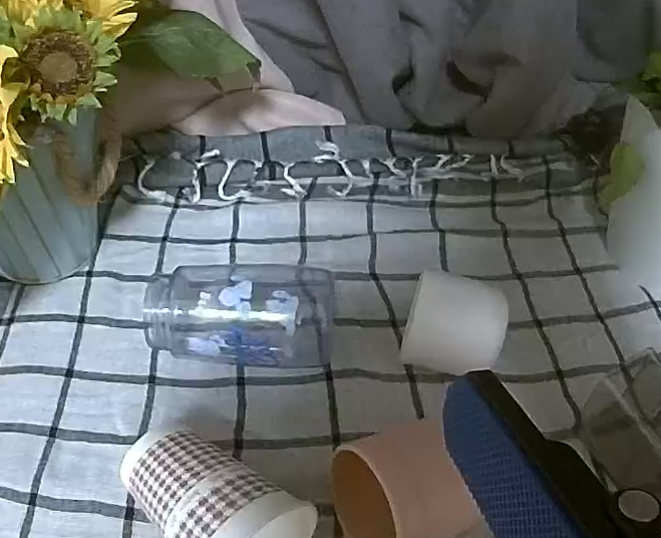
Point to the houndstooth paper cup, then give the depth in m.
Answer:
(214,512), 0.268 m

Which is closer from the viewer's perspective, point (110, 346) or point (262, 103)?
point (110, 346)

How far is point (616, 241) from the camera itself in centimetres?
50.3

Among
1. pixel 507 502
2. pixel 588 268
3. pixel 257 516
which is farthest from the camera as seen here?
pixel 588 268

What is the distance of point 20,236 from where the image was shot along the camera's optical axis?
1.273ft

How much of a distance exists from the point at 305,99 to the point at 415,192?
13.6 centimetres

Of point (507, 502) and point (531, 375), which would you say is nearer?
point (507, 502)

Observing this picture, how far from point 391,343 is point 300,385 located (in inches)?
2.95

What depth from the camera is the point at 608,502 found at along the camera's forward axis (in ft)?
0.281

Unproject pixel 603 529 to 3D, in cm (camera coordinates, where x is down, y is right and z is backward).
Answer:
(3.9, 4.2, -8.1)

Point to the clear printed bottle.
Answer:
(238, 319)

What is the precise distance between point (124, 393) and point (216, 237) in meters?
0.169

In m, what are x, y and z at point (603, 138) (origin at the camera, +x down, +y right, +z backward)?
(-0.121, 0.284, -0.578)

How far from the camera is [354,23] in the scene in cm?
48.8

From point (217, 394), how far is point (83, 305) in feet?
0.428

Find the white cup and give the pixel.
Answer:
(452,322)

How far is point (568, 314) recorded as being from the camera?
471 mm

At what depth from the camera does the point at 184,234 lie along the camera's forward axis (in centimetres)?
50.8

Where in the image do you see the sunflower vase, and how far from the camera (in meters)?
(42, 211), 0.389 meters

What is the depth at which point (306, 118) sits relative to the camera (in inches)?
23.00

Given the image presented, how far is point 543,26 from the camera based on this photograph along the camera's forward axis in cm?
47.6
